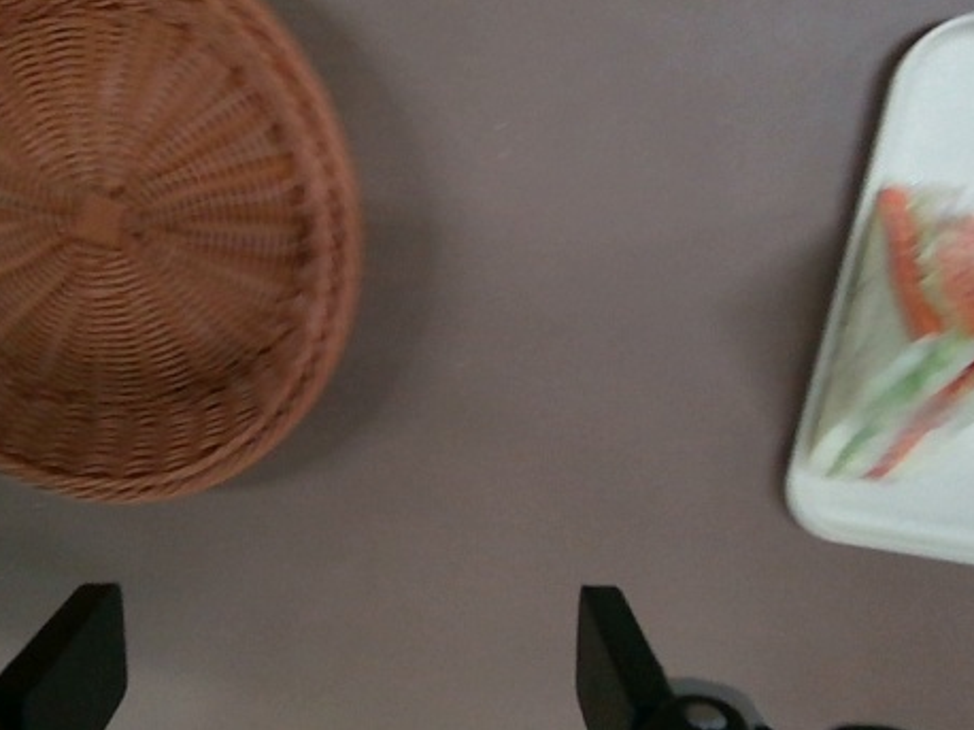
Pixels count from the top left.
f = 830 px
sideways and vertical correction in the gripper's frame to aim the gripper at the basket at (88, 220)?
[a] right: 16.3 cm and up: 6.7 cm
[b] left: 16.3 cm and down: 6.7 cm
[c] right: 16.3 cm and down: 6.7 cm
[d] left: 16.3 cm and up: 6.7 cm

d

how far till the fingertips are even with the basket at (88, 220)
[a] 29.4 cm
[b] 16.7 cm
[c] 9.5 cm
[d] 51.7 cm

a

